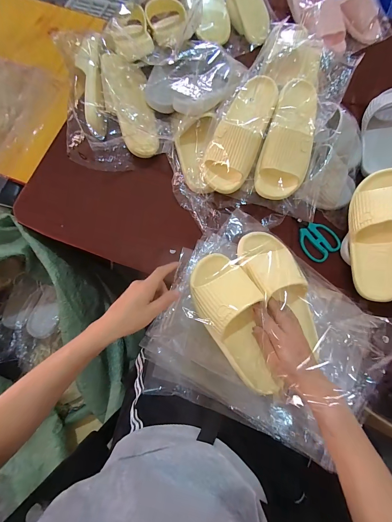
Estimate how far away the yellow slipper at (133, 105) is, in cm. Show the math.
Edges: (115, 54), (141, 158)
Physical size parallel to the image plane ≈ 24.0 cm
Size in the image = √((141 − 115)² + (158 − 54)²) = 107 px
Focal length ≈ 250 px
Depth = focal length × physical size ÷ size in the image = 250 × 24.0 ÷ 107 = 56.1 cm
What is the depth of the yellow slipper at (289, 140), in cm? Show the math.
Edges: (308, 81), (269, 199)
Physical size parallel to the image plane ≈ 25.2 cm
Size in the image = √((308 − 269)² + (199 − 81)²) = 124 px
Depth = focal length × physical size ÷ size in the image = 250 × 25.2 ÷ 124 = 50.8 cm
